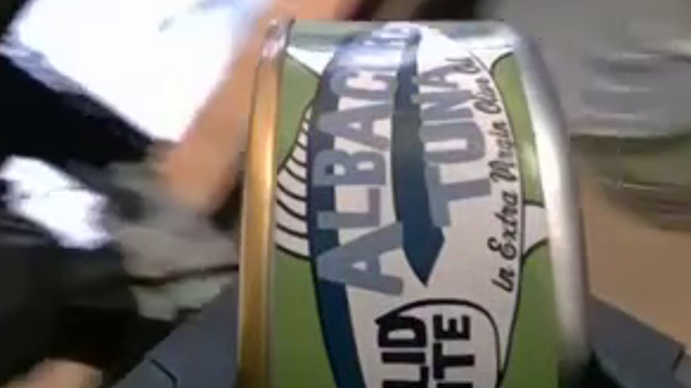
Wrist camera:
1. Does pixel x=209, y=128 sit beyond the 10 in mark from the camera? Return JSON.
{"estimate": true}
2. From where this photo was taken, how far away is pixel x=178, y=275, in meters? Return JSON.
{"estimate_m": 0.511}
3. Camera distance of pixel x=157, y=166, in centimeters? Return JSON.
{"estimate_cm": 64.0}
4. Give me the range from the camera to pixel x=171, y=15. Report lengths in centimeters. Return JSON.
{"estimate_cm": 227.1}
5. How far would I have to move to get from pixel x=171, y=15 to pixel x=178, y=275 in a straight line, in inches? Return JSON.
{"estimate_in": 74.8}
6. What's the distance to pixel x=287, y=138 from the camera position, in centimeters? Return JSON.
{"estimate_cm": 8.8}
